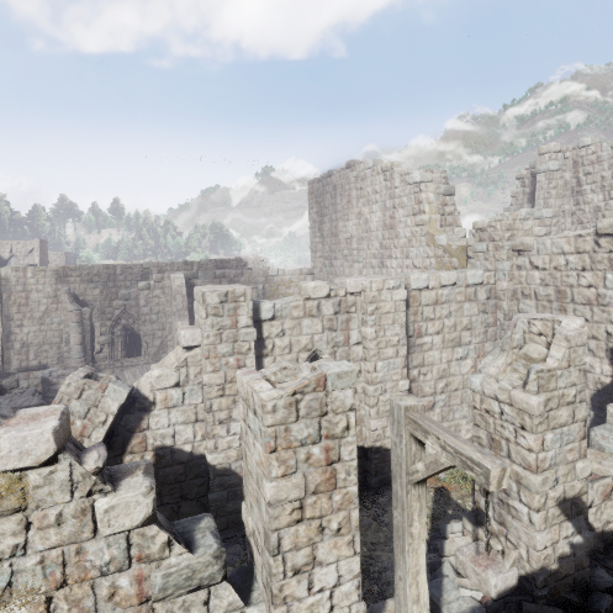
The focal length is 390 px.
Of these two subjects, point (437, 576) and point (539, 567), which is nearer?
point (539, 567)

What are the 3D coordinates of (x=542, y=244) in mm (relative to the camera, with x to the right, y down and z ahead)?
(7199, -1953, 12474)

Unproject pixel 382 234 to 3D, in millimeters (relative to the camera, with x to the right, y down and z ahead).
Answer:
(3802, -3681, 19951)

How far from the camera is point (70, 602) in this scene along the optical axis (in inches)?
181

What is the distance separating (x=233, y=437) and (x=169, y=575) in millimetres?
5109

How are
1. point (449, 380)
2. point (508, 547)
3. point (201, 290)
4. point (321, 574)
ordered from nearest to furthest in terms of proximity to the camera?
point (321, 574) < point (508, 547) < point (201, 290) < point (449, 380)

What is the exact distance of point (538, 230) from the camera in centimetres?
2044

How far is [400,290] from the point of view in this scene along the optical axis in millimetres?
11711

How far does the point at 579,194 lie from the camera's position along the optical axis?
2039cm

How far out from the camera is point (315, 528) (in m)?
5.46

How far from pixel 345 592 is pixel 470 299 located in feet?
32.4

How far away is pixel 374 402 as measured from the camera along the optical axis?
11715 mm

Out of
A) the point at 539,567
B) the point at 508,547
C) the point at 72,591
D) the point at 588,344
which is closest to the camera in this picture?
the point at 72,591

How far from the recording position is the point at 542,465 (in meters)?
7.13

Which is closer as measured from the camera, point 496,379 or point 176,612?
point 176,612

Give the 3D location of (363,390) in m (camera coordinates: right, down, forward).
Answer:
(1.61, 2.40, 11.93)

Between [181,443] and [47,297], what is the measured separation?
62.6 ft

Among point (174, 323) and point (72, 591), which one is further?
point (174, 323)

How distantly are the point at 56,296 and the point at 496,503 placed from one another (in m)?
25.1

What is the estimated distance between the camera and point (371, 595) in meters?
8.32

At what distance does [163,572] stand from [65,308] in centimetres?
1943

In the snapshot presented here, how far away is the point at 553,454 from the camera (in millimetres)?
7218

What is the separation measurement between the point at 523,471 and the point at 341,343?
5.34 metres
